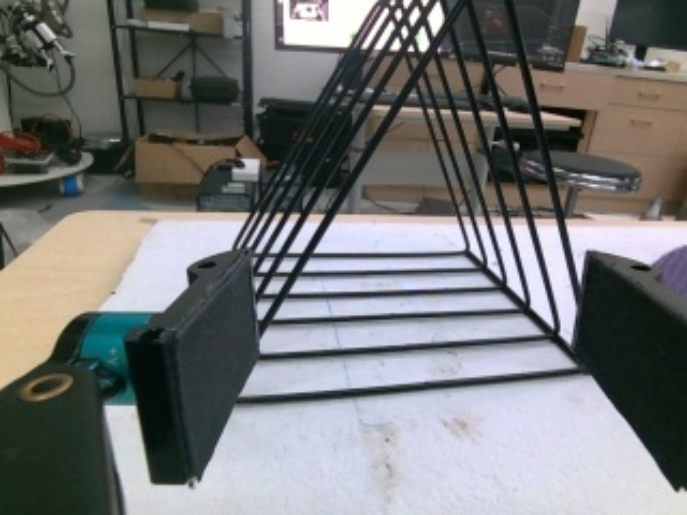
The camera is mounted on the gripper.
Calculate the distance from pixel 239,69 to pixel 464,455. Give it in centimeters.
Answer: approx. 325.7 cm
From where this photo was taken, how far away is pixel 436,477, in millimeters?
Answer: approx. 179 mm
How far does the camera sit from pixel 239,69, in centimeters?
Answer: approx. 308.2 cm
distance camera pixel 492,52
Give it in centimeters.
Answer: approx. 184.1 cm
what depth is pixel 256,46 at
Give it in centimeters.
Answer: approx. 299.2 cm
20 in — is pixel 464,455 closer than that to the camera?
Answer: yes
